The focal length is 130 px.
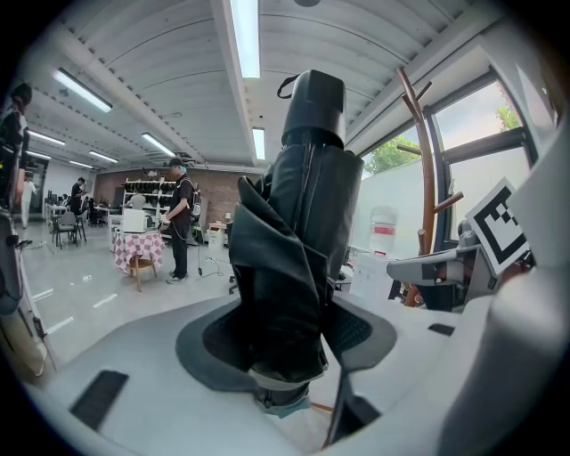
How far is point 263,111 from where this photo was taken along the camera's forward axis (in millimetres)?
1821

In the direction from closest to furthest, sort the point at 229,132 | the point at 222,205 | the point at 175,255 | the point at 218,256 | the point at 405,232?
1. the point at 405,232
2. the point at 175,255
3. the point at 229,132
4. the point at 218,256
5. the point at 222,205

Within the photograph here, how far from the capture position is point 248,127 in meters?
2.06

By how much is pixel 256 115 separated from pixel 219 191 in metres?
2.74

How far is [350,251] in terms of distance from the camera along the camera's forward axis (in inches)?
95.52

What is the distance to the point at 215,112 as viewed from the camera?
1.79 metres

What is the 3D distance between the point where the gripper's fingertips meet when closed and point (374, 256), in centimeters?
127.6

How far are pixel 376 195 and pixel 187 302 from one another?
2.94 meters

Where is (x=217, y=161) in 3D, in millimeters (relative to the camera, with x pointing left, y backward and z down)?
(2211, -3870, -2167)

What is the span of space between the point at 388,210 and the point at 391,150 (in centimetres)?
126.6

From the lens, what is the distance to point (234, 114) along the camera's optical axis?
6.154ft

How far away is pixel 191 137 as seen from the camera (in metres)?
2.51

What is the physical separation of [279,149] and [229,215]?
2.39 metres

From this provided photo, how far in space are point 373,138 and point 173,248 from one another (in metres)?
3.44

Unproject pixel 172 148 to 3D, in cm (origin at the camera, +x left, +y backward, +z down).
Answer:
(321.6, -281.4, -226.6)

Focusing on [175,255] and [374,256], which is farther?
[175,255]

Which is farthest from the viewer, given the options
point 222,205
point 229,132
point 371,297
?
point 222,205

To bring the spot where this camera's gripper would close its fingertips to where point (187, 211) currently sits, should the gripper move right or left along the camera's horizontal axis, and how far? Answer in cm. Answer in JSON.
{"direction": "left", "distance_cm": 131.9}

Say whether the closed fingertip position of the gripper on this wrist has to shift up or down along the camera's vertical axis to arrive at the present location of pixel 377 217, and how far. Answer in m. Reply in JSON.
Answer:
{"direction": "up", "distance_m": 0.145}

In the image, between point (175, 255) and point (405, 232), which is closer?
point (405, 232)

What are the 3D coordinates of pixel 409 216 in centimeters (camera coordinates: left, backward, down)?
(-145.6, -124.8, -12.8)

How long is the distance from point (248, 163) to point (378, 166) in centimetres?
358.3

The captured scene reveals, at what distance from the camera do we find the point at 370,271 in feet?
3.51

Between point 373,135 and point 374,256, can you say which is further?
point 373,135

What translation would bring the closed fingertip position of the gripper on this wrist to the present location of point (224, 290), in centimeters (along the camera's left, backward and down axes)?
(84.1, -155.1, 81.8)

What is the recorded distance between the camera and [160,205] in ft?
10.88

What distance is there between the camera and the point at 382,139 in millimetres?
1608
